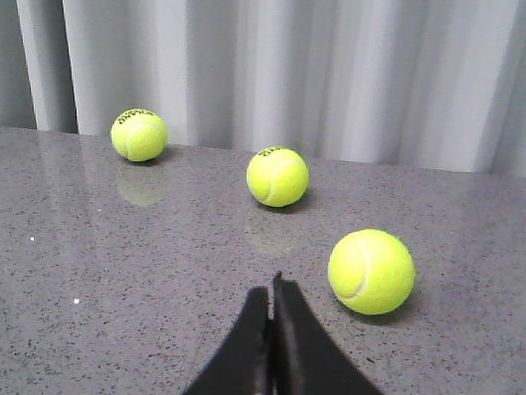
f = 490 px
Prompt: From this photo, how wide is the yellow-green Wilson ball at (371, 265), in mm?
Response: About 65 mm.

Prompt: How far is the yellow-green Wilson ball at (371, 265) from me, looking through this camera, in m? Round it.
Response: The depth is 0.37 m.

